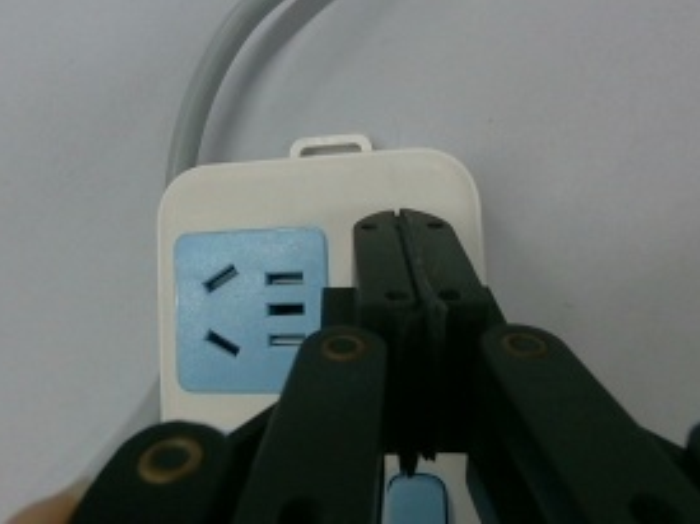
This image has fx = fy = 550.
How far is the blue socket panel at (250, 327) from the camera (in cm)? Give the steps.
Actual size ≈ 3.4 cm
Edges: (250, 230), (250, 393)
Apparent size = 393 - 230 = 163 px
Distance from the camera = focal length × actual size / apparent size = 550 × 3.4 / 163 = 11.5 cm
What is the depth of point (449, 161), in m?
0.113
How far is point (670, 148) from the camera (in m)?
0.133
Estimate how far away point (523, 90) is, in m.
0.140
